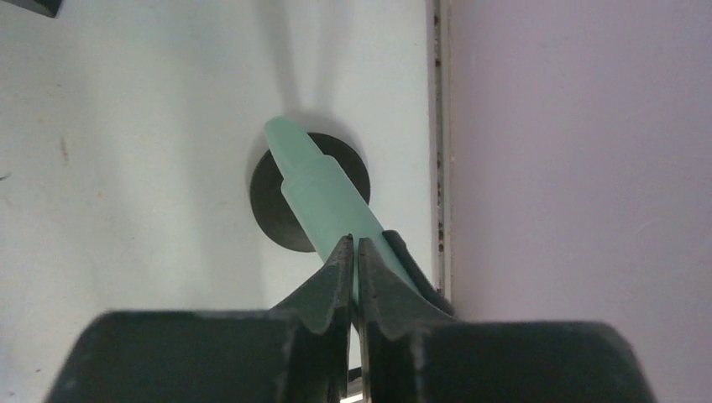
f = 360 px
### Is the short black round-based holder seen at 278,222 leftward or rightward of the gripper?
left

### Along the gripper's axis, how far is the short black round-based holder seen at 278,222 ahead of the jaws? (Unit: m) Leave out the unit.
0.114

